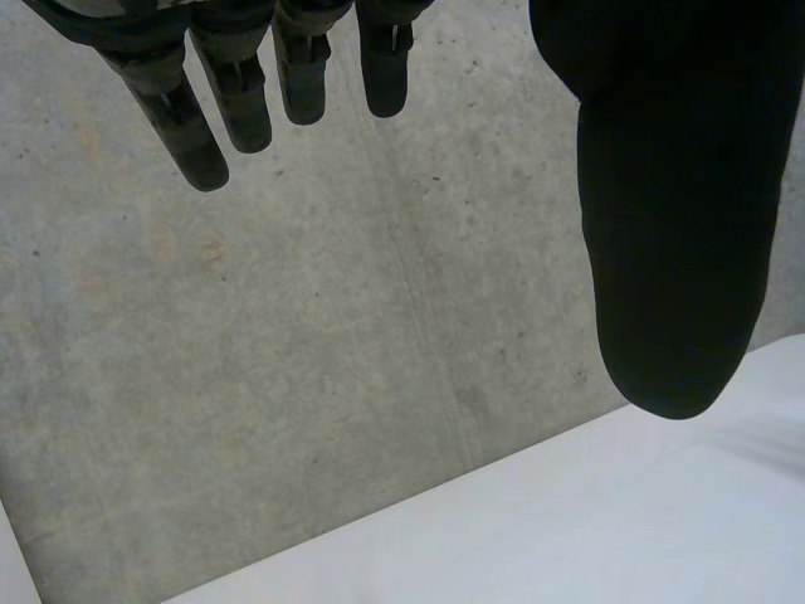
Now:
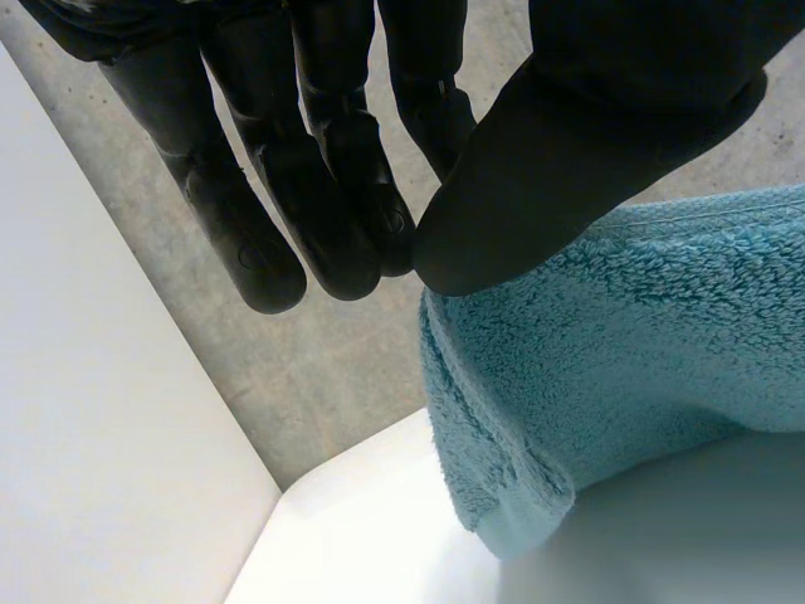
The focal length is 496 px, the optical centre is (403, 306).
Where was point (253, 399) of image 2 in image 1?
[57, 543]
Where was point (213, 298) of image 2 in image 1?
[38, 431]
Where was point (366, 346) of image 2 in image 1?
[197, 501]
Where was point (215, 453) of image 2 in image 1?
out of view
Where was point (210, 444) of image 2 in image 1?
out of view
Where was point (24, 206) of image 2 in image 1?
out of view
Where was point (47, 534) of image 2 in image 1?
out of view
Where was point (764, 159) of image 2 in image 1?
[564, 388]
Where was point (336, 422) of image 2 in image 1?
[147, 575]
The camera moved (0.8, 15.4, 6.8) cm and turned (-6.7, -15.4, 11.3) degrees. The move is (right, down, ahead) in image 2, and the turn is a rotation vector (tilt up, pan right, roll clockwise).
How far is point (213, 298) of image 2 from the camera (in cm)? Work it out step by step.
Same point in image 1: (38, 431)
Lens distortion: small
Without the rotation = (38, 431) rotated by (6.7, 15.4, -11.3) degrees = (239, 405)
Parallax in y = 405 - 298 = 107 px
Pixels from centre = 405 - 306 = 99 px
Depth = (focal length · move down - pixels from centre · move ahead) / parallax = (496 · 15.4 - 99 · 6.8) / 107 = (7638.4 - 673.2) / 107 = 6965.2 / 107 = 65.1 cm
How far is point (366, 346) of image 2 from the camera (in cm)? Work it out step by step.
Same point in image 1: (197, 501)
Lens distortion: small
Without the rotation = (197, 501) rotated by (6.7, 15.4, -11.3) degrees = (377, 448)
Parallax in y = 448 - 346 = 102 px
Pixels from centre = 448 - 306 = 142 px
Depth = (focal length · move down - pixels from centre · move ahead) / parallax = (496 · 15.4 - 142 · 6.8) / 102 = (7638.4 - 965.6) / 102 = 6672.8 / 102 = 65.4 cm
